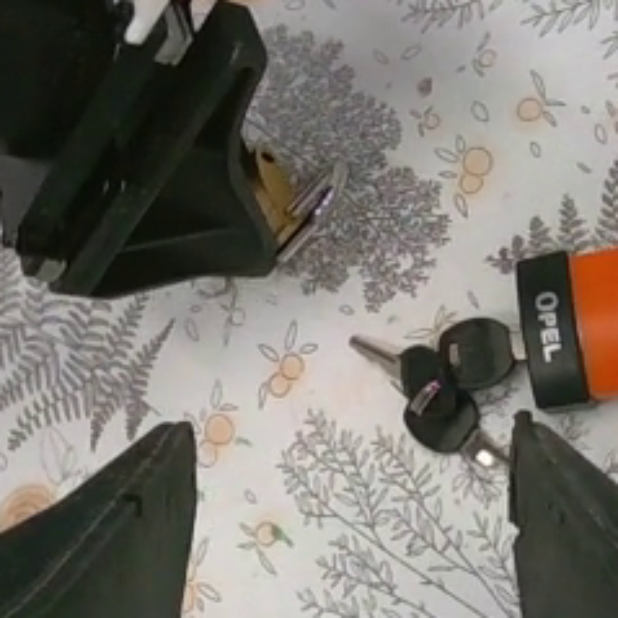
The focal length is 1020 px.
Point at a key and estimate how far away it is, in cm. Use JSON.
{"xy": [482, 347], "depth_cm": 30.9}
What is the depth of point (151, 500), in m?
0.116
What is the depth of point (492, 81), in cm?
34.6
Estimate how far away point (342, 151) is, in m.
0.370
